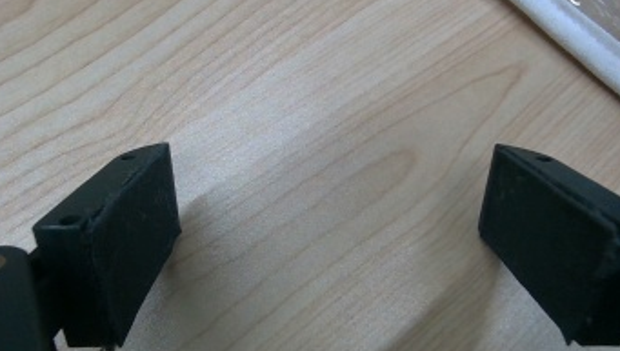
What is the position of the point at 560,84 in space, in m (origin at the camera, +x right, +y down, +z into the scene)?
(0.078, -0.028, 0.123)

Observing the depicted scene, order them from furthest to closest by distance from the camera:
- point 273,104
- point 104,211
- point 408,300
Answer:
point 273,104
point 408,300
point 104,211

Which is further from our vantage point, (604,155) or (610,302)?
(604,155)

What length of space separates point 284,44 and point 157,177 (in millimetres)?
65

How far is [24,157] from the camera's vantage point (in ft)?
0.354

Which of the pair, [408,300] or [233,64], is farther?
[233,64]

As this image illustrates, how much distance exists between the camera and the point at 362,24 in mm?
131

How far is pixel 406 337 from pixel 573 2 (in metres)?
0.118

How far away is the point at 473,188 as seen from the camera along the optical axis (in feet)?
0.356

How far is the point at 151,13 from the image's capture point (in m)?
0.130

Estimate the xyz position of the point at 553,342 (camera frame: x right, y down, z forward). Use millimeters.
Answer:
(57, 39, 93)

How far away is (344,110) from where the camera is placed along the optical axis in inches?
4.62

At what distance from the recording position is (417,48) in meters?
0.127

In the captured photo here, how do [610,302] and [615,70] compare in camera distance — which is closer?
[610,302]

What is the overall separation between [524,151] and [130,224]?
0.275 ft

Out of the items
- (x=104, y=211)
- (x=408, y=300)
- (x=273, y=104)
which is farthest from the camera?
(x=273, y=104)

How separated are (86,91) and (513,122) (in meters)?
0.128

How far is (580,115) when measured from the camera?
119 millimetres

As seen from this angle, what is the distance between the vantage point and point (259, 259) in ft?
0.325

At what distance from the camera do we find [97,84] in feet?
0.387

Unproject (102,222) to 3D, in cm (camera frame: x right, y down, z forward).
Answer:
(-3.4, 0.8, 6.4)

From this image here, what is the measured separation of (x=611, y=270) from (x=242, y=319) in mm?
74

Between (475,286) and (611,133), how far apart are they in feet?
0.213
